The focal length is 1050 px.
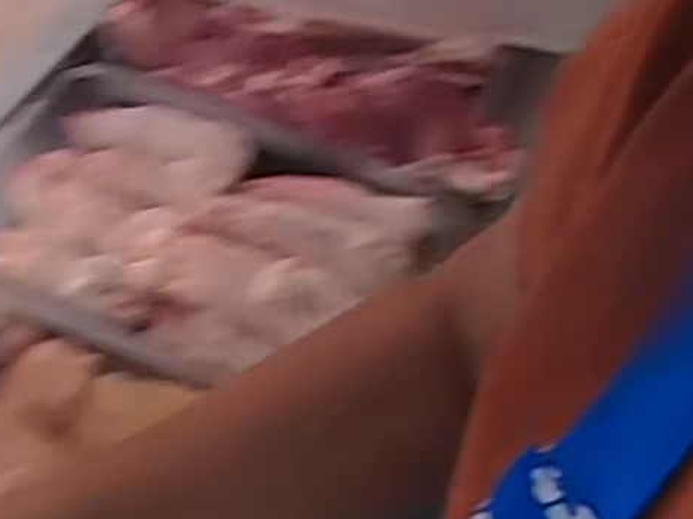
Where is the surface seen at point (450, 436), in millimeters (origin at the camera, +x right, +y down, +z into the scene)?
(40, 68, 404)

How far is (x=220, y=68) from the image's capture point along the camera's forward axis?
1084 mm

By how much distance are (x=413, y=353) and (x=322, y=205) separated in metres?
0.544

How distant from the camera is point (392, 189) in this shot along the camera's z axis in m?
0.996

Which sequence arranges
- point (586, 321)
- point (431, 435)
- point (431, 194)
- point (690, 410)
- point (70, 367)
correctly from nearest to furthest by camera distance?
1. point (690, 410)
2. point (586, 321)
3. point (431, 435)
4. point (70, 367)
5. point (431, 194)

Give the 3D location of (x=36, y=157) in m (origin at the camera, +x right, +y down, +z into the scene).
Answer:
(-0.289, -0.095, 0.969)

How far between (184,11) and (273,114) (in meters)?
0.171

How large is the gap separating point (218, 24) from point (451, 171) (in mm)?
304

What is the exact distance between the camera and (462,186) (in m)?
0.995

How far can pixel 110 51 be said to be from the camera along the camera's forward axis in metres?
1.077

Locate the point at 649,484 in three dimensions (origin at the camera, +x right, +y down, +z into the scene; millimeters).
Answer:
(69, 51, 241)

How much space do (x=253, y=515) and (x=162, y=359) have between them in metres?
0.446

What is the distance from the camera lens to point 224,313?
84.8cm

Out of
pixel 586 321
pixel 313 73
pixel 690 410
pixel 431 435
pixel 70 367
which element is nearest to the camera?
pixel 690 410

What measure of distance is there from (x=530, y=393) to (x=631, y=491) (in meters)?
0.049

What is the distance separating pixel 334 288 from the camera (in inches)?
32.24

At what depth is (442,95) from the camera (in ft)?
3.392

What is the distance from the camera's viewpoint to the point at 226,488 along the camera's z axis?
39.8cm

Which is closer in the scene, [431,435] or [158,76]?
[431,435]

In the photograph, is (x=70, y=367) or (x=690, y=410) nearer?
(x=690, y=410)

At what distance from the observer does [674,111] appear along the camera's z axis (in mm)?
243

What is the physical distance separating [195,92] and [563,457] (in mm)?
841

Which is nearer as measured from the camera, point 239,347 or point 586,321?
point 586,321
